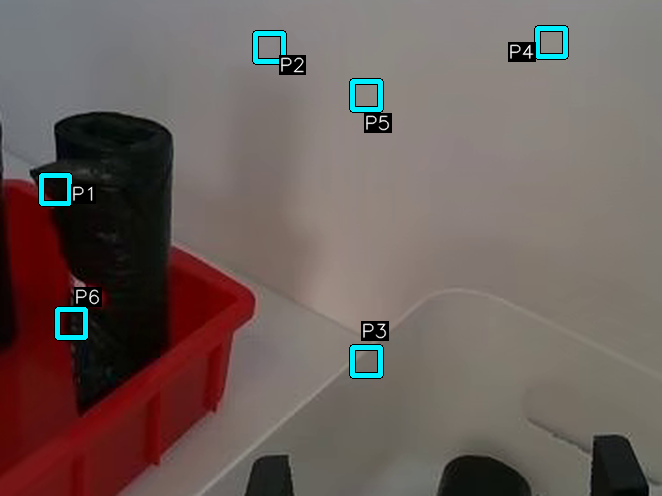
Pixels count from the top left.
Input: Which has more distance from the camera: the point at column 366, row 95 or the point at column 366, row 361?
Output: The point at column 366, row 95.
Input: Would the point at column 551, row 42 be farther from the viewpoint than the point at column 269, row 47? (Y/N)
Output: N.
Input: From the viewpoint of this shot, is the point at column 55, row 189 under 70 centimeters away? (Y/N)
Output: Y.
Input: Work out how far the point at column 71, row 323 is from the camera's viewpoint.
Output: About 36 centimeters.
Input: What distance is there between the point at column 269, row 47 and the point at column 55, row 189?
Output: About 18 centimeters.
